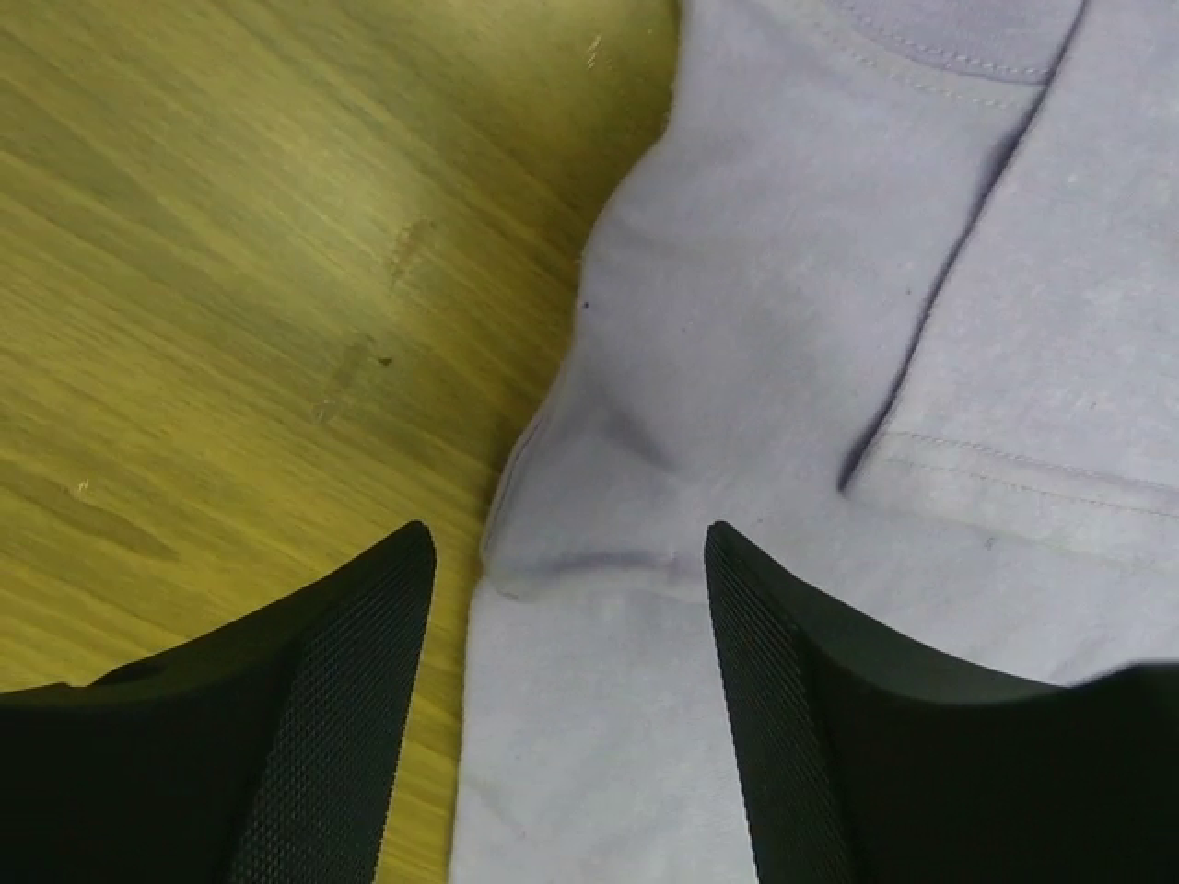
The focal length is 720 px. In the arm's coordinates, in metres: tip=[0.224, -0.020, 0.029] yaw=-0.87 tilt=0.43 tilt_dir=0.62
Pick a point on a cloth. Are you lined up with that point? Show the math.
Cloth: pixel (770, 256)
Where the gripper would land: (566, 482)
Error right in the picture ~ 0.042 m
Error up in the picture ~ 0.052 m
Picture right, in the arm's axes = (cos(yaw), sin(yaw)) = (cos(-0.87), sin(-0.87)) = (0.645, -0.764)
Picture up, in the arm's axes = (-sin(yaw), cos(yaw)) = (0.764, 0.645)
Move = error right * picture right + error up * picture up = 0.042 * (0.645, -0.764) + 0.052 * (0.764, 0.645) = (0.067, 0.001) m
Goal = tip + move = (0.224, -0.020) + (0.067, 0.001) = (0.291, -0.019) m
Distance to move = sqrt(0.067**2 + 0.001**2) = 0.067 m
Lined up (within 0.02 m)? 0.067 >= 0.02, so no
